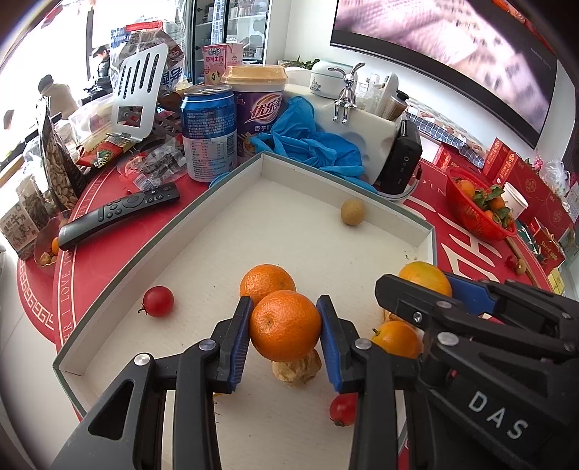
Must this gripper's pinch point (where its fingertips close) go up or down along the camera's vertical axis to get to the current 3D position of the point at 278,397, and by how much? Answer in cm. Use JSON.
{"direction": "down", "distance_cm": 5.9}

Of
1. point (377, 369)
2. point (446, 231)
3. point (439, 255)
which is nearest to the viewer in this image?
point (377, 369)

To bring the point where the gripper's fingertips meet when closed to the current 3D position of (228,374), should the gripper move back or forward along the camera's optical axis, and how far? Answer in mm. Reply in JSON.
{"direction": "back", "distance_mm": 65}

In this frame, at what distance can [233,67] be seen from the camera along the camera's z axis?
18.4 cm

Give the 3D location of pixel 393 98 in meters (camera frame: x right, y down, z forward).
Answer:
(0.129, -0.174, 0.194)

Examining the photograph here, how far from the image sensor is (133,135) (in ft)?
0.73

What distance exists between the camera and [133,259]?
0.13 m

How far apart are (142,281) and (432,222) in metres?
0.34

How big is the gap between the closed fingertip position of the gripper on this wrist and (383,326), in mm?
70

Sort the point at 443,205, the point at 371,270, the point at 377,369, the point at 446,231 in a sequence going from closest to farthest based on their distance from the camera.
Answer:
the point at 377,369 → the point at 371,270 → the point at 446,231 → the point at 443,205

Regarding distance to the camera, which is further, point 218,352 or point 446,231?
point 446,231

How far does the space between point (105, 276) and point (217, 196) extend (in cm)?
13.3

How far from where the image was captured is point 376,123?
21.8 cm

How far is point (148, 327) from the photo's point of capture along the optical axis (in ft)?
0.43

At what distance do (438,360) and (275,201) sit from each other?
8.21 inches

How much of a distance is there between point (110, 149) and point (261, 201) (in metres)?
0.28

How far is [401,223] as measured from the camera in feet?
0.69

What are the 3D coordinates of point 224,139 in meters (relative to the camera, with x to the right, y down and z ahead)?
(-0.063, -0.115, 0.212)

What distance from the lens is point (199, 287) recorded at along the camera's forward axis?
160 mm

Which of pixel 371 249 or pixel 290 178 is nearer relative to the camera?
pixel 371 249

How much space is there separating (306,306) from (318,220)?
0.440 feet

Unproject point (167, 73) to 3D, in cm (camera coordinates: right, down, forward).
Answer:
(-19.2, -28.6, 24.4)

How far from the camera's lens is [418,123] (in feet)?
3.58

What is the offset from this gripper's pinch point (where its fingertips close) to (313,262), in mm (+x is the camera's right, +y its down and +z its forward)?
(25, -22, 57)

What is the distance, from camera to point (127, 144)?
26.9 centimetres

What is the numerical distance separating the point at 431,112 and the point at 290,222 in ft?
5.42
